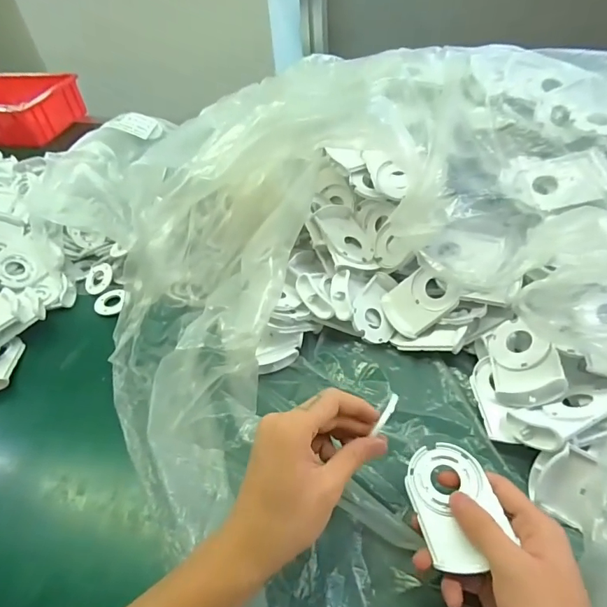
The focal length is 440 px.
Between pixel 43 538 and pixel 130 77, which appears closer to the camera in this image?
pixel 43 538

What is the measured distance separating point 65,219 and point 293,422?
46.3 centimetres

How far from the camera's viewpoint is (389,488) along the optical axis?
0.369 meters

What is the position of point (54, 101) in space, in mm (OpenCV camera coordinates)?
(-558, -453, 972)

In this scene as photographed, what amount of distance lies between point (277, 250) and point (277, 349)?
10.6 centimetres

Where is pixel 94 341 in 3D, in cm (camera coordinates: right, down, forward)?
(-25.2, 4.6, 52.6)

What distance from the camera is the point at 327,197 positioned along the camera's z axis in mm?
553

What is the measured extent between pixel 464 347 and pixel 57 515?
41.4 centimetres

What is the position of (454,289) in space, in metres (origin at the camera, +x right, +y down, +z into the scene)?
(0.154, -0.014, 0.445)

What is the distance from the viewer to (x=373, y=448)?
1.016 ft

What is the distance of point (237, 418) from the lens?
15.49 inches

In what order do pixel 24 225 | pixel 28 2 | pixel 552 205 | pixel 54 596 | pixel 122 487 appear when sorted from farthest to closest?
pixel 28 2, pixel 24 225, pixel 552 205, pixel 122 487, pixel 54 596

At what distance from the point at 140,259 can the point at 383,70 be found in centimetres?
36.3

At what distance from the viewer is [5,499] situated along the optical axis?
1.257ft

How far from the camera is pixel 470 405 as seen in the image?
41.2 cm

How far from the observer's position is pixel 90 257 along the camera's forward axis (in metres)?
0.625

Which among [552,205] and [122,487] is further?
[552,205]

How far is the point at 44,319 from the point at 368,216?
1.347 feet

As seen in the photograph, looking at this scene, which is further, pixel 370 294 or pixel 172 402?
pixel 370 294

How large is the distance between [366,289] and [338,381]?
10.5 centimetres

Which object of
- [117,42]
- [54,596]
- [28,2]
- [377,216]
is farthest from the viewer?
[117,42]

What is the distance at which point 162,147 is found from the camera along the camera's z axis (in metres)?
0.575

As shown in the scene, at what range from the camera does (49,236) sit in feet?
1.938
